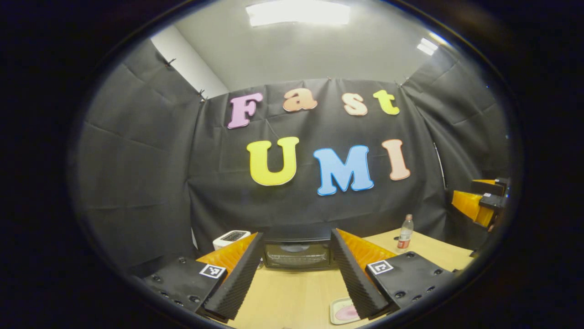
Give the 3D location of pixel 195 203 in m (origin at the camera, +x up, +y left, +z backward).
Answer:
(-0.306, 0.721, -0.890)

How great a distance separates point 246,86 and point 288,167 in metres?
2.410

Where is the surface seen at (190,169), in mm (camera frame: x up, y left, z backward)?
(-21, 811, -954)

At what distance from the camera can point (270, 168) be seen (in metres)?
0.952

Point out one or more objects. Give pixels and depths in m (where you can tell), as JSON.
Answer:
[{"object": "black electric oven", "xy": [297, 254], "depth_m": 0.511}, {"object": "small pale tray", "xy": [343, 312]}]

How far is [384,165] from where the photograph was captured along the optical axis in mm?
871

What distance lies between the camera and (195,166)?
0.964 meters

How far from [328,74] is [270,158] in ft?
6.842

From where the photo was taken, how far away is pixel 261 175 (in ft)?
3.071

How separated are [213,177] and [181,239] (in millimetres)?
580

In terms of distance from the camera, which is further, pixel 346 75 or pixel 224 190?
pixel 346 75

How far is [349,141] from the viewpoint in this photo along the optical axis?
0.945 meters

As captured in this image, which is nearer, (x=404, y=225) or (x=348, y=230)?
(x=404, y=225)

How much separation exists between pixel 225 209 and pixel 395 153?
1314 mm

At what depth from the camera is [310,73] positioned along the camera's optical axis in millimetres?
1983

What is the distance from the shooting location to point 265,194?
0.914m

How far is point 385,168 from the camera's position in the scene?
865mm

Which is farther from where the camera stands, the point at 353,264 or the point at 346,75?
the point at 346,75
